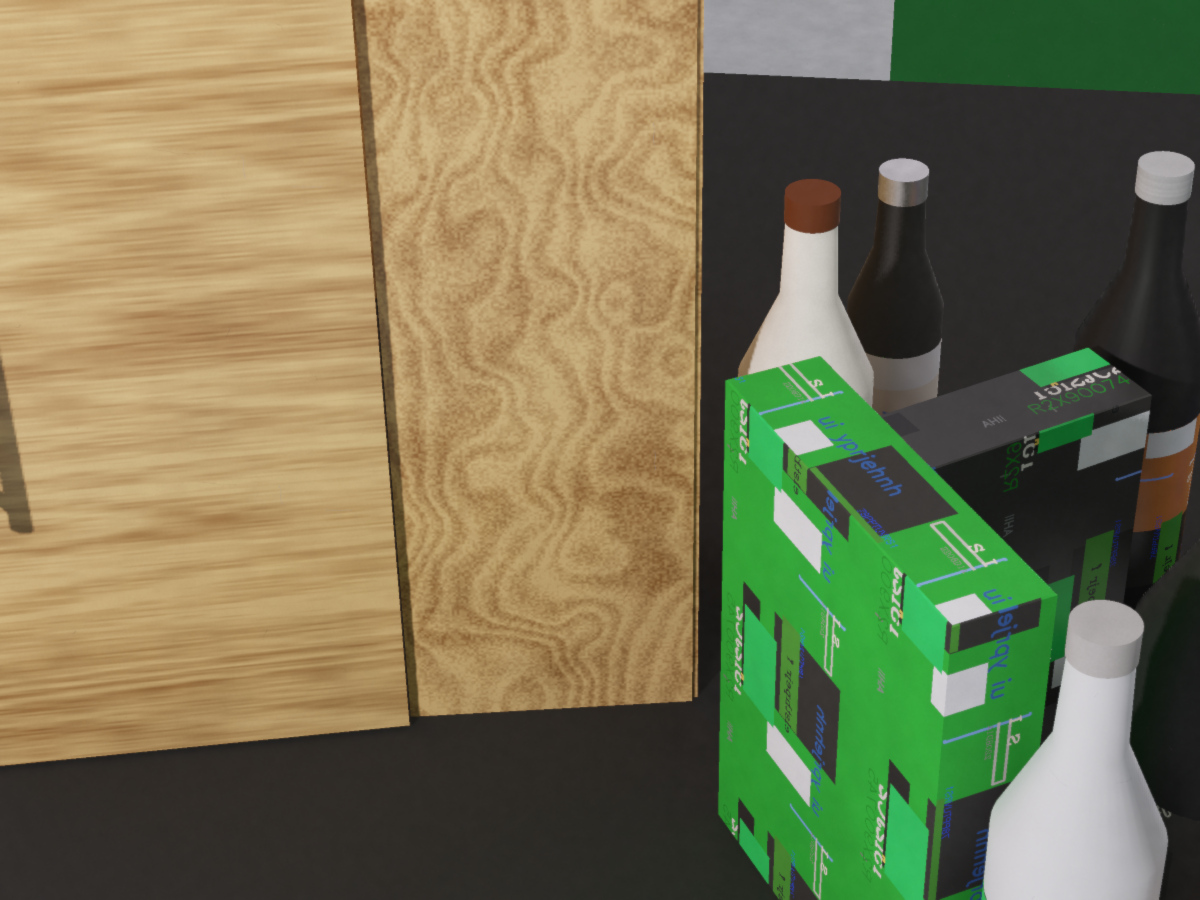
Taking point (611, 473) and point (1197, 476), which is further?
point (1197, 476)

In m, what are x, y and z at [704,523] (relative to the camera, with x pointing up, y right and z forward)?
(-0.047, 0.067, 1.533)

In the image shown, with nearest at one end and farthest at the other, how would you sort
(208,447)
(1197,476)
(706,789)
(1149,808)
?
(1149,808) < (208,447) < (706,789) < (1197,476)

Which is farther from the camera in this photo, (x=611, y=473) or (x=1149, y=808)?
(x=611, y=473)

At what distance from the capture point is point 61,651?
1.308 m

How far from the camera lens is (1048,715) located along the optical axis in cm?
137.4

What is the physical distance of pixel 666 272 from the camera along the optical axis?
122.4 centimetres

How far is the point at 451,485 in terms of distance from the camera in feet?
4.235

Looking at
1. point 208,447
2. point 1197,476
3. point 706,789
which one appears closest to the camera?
point 208,447

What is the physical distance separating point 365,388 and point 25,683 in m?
0.266

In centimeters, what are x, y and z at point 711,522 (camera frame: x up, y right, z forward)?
(-4.7, 7.2, 153.4)

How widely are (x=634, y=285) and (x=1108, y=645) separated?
0.369 meters

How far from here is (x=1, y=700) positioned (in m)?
1.322

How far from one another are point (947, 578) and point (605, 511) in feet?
1.072

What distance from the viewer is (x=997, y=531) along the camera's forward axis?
1279mm

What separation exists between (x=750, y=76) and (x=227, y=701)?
0.932m

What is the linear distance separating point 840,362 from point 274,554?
1.070 ft

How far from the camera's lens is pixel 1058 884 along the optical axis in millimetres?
1001

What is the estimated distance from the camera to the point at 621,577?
1.334 meters

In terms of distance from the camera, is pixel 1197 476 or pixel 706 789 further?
pixel 1197 476

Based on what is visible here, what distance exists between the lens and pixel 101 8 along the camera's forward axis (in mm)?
1103

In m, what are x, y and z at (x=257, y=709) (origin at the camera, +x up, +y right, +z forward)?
(-0.147, -0.194, 1.350)

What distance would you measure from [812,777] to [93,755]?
433 millimetres
